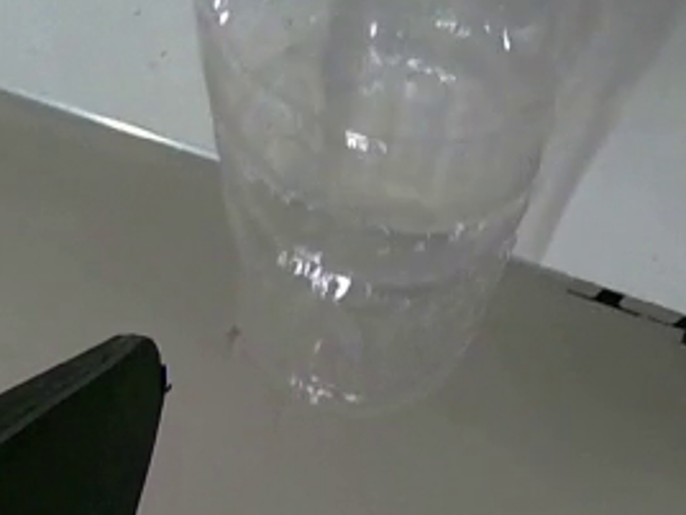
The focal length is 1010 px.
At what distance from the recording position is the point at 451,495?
357mm

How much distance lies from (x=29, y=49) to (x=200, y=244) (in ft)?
0.400

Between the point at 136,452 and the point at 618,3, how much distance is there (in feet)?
0.379

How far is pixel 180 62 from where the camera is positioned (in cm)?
25.4

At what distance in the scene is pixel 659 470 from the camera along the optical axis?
0.367 m

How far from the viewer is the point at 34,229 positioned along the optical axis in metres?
0.379

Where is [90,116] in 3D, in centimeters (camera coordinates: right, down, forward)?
(-7.1, -4.0, 29.7)

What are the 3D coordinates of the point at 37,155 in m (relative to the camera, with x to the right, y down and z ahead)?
(-0.111, -0.038, 0.386)

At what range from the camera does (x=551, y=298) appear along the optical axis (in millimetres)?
386

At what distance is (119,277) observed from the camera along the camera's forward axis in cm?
37.4

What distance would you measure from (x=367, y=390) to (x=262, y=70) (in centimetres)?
15.7

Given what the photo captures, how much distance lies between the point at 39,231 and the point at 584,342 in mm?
206

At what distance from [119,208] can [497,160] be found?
0.619ft

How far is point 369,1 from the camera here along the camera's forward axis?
0.202m

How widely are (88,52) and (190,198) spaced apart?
12.5 cm

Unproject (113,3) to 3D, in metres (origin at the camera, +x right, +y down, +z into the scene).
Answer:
(-0.052, -0.059, 0.240)

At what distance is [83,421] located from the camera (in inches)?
5.03

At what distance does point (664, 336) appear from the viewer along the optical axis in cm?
38.7
